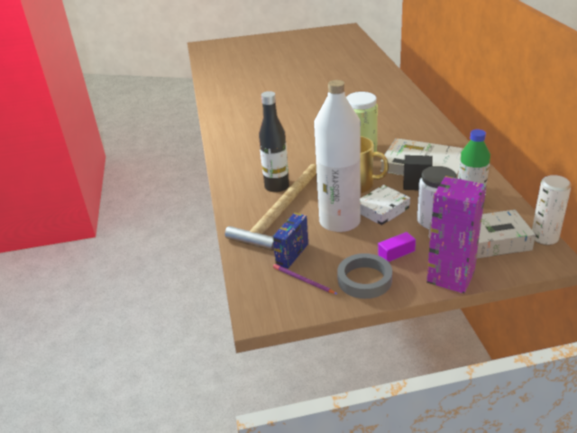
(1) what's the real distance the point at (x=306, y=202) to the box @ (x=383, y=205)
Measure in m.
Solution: My estimate is 0.18 m.
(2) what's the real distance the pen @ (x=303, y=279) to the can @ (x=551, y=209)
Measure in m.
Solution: My estimate is 0.49 m.
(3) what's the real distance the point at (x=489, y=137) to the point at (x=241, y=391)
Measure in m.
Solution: My estimate is 1.18 m.
